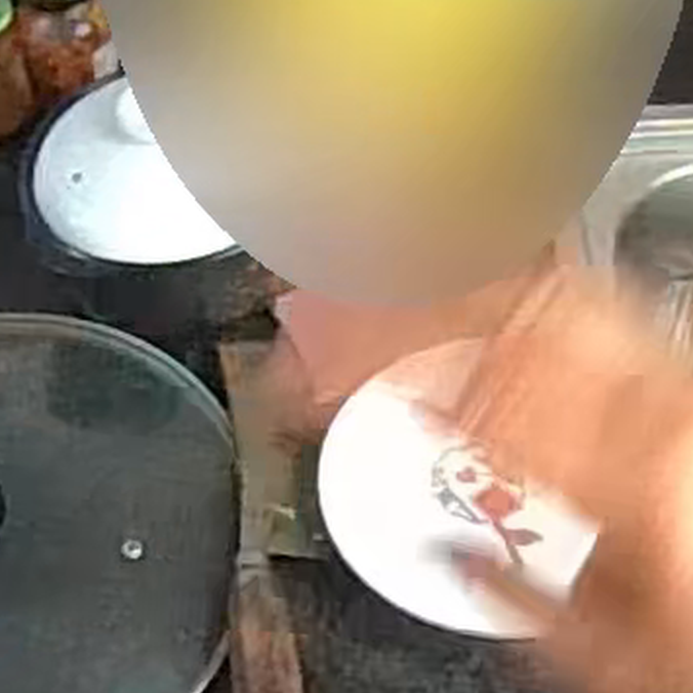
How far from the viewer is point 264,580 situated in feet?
2.300

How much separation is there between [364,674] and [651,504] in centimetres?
45.4

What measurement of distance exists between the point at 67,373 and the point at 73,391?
13mm

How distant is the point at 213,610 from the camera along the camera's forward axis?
28.38 inches

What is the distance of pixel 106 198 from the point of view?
80.5cm

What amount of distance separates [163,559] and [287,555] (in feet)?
0.266

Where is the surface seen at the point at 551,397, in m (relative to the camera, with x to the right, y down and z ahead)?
(0.043, 0.011, 0.284)

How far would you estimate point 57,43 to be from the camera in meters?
0.975

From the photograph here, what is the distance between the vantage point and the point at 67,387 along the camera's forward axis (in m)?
0.831

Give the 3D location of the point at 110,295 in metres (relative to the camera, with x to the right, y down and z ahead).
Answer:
(-0.148, -0.032, 0.822)

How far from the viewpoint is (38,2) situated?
0.937 metres

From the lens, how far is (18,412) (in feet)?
2.732

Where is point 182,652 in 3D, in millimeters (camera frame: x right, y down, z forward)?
(-90, 168, 711)

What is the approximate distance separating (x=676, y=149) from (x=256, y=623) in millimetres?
464

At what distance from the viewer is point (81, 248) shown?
81.0 cm

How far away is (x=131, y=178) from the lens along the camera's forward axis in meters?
0.809
